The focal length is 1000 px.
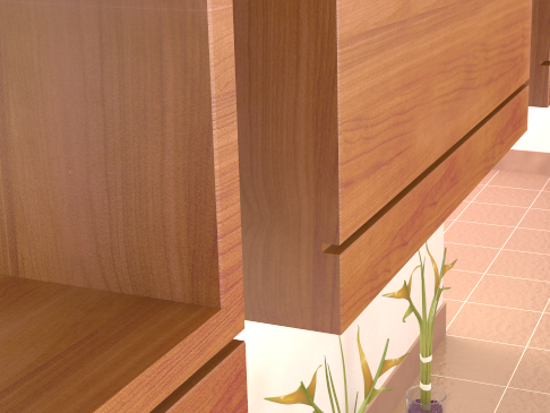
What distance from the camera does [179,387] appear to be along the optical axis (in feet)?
2.43

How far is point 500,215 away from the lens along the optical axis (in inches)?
149

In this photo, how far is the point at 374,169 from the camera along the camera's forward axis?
104cm

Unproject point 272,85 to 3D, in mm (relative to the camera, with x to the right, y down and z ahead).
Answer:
(-3, -115, 957)

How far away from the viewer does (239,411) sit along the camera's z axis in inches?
32.0

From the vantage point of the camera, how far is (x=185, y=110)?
729mm

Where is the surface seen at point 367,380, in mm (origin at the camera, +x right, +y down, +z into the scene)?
(153, 287, 1674)

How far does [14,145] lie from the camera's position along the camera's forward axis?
0.81m

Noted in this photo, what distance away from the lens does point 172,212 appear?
0.76m

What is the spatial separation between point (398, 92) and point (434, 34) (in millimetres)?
138

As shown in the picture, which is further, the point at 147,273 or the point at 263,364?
the point at 263,364

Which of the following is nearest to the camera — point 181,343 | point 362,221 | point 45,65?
point 181,343

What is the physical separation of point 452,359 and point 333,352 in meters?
0.74

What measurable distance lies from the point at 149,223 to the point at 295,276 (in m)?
0.27

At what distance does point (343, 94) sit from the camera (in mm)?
940

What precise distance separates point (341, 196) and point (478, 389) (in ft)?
5.52

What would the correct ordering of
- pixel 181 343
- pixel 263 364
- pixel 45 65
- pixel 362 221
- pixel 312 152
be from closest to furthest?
pixel 181 343, pixel 45 65, pixel 312 152, pixel 362 221, pixel 263 364

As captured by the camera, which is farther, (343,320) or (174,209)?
(343,320)

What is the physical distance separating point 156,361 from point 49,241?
18 centimetres

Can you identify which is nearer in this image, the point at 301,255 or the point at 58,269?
the point at 58,269

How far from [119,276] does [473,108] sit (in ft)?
2.44

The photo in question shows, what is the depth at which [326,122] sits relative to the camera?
0.94 metres

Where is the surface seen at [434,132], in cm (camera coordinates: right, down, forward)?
(20, -9, 123)
